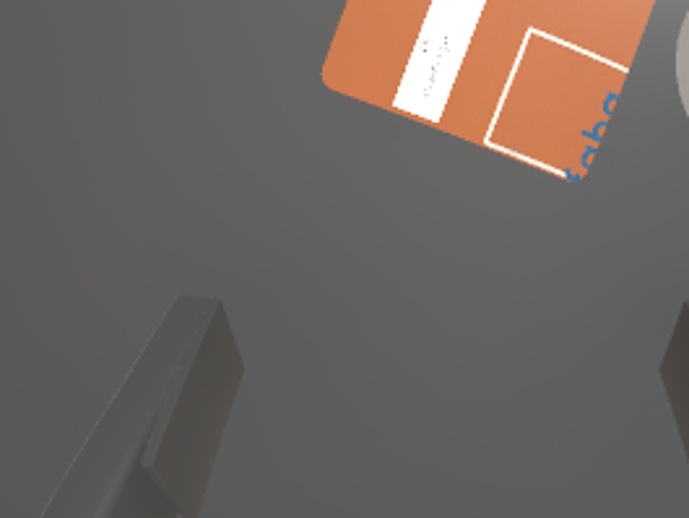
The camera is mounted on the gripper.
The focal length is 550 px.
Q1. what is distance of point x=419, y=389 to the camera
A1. ~116 millimeters

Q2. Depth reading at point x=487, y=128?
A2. ~97 millimeters

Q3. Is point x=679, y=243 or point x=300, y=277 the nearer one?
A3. Point x=679, y=243

